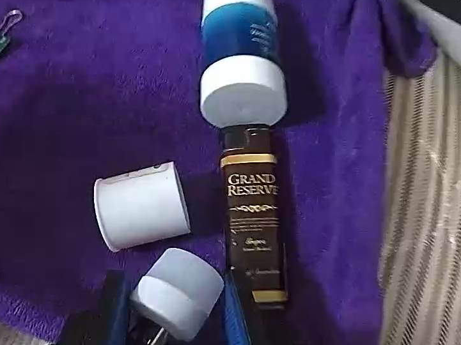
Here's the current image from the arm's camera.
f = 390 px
Teleop here, how wide is the white cup at (137, 206) so I can set the jaws?
roughly 3.3 centimeters
What distance separates the white cup at (137, 206) from the camera?
roughly 14.2 centimeters
